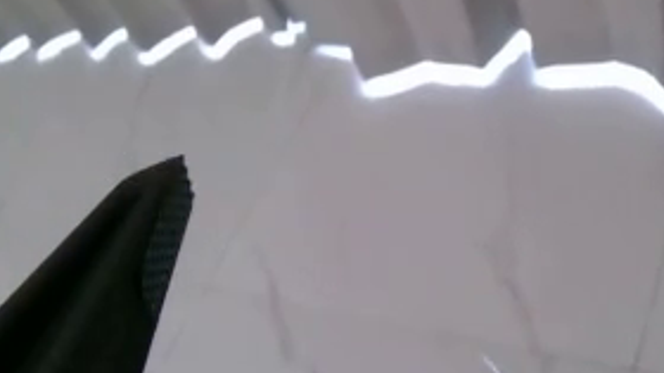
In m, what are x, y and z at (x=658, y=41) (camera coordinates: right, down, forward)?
(0.518, -0.231, 1.179)

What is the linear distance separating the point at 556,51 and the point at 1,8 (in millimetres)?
1413

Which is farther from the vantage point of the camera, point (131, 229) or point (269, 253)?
point (269, 253)

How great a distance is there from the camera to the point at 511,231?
1.238m

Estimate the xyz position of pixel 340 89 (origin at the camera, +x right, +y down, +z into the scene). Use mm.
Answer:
(21, -195, 1561)

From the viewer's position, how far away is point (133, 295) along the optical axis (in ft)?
0.634

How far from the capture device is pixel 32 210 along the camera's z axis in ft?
5.691

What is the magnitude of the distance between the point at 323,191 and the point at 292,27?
450 millimetres

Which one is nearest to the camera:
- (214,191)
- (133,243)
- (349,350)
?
(133,243)

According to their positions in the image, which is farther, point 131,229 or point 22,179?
point 22,179

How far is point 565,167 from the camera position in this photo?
4.125ft

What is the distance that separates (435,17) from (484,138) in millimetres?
231

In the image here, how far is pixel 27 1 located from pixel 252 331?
109.6 centimetres

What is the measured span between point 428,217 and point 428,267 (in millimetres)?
96

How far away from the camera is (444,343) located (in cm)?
117.9

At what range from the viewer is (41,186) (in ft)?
5.796

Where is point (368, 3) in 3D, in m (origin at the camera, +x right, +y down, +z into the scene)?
(0.070, -0.331, 1.403)

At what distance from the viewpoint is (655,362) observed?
1.029m

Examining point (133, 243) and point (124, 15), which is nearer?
point (133, 243)

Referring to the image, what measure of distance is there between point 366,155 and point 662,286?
588 millimetres

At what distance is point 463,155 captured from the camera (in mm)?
1353

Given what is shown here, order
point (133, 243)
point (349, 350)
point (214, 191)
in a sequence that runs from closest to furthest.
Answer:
point (133, 243)
point (349, 350)
point (214, 191)

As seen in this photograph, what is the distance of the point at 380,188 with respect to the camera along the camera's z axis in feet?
4.563
